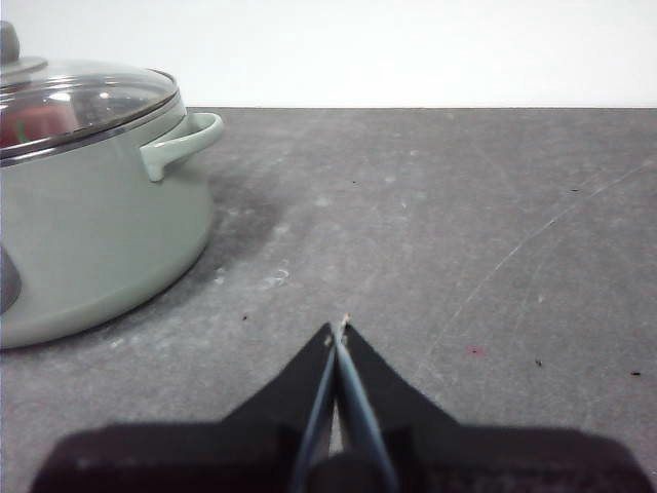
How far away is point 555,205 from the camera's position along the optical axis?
44.2cm

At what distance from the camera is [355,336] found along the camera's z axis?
4.83 inches

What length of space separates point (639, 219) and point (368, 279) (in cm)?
25.3

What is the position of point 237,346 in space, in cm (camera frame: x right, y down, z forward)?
(-6.6, 6.8, 31.0)

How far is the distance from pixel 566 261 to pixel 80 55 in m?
0.891

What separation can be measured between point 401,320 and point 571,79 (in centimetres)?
54.8

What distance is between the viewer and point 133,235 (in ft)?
1.004

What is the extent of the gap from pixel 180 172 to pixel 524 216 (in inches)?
11.88

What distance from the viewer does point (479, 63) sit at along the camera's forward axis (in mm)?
696

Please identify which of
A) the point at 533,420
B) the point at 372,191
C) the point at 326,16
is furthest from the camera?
the point at 326,16

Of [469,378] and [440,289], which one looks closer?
[469,378]

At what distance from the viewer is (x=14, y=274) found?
0.269m

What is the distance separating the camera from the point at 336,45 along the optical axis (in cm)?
73.6

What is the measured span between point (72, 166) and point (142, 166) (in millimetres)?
42

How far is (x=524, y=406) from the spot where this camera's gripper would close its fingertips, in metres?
0.171

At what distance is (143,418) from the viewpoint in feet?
0.867

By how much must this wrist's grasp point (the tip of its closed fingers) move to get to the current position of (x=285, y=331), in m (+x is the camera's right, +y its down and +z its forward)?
(-0.035, 0.034, 0.185)

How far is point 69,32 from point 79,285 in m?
0.750

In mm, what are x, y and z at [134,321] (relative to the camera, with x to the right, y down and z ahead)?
(-146, 56, 337)

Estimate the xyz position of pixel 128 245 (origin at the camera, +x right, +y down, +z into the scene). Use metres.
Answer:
(-0.136, 0.001, 0.305)

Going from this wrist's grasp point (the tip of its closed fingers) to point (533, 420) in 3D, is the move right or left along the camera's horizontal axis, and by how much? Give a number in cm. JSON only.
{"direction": "right", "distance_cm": 10.4}

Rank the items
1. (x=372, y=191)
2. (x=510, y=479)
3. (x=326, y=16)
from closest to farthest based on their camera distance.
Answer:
(x=510, y=479), (x=372, y=191), (x=326, y=16)

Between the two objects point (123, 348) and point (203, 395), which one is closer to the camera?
point (203, 395)

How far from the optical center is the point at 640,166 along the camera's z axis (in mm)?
501

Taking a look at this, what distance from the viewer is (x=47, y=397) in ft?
0.923

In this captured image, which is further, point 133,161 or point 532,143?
point 532,143

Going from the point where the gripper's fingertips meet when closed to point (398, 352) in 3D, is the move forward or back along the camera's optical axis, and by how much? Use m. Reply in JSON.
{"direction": "forward", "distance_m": 0.161}
